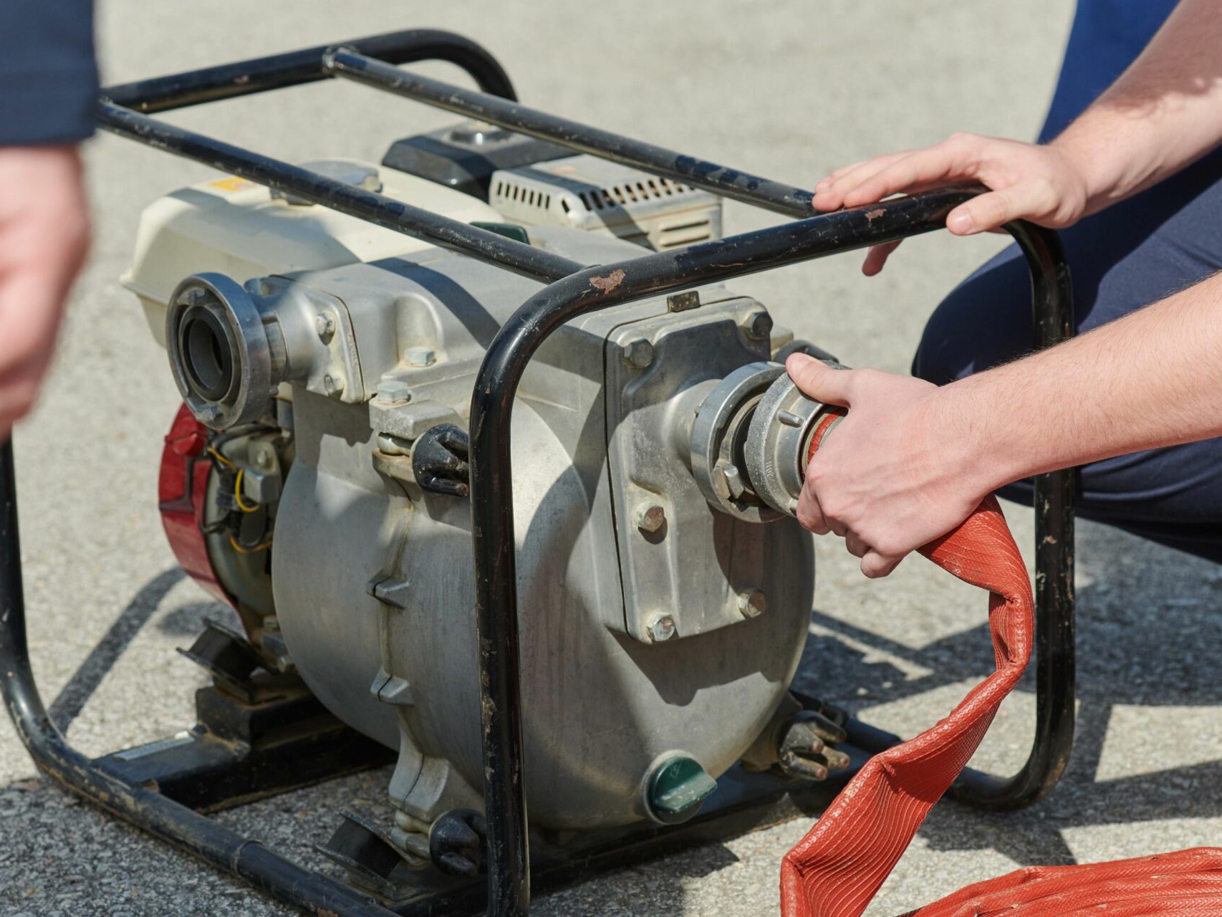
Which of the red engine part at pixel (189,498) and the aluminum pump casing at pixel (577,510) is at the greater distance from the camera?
the red engine part
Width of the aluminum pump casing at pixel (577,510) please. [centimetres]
approx. 31.1 cm
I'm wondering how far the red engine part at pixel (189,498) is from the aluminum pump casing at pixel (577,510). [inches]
approx. 12.7 in
